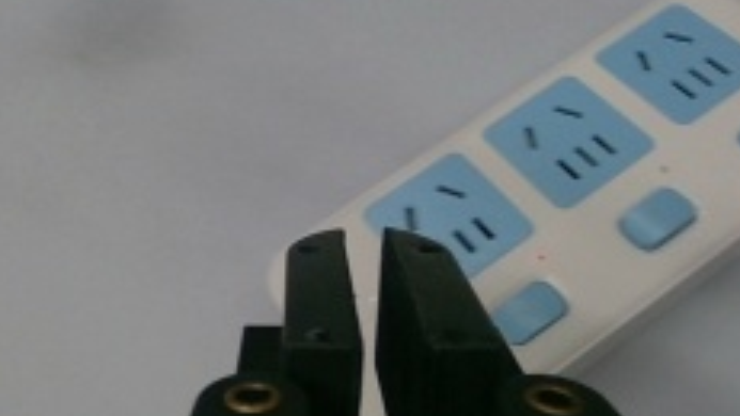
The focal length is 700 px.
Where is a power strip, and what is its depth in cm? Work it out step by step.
Position in the image: (619, 177)
Endpoints: (533, 80), (675, 293)
Apparent size = sqrt((675 - 533)**2 + (293 - 80)**2) = 256 px
True size ~ 7.2 cm
Distance = focal length * true size / apparent size = 700 * 7.2 / 256 = 19.7 cm
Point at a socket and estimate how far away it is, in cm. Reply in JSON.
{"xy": [568, 139], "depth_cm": 19.3}
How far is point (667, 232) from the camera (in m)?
0.174
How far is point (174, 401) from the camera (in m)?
0.209
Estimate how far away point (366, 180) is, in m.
0.232
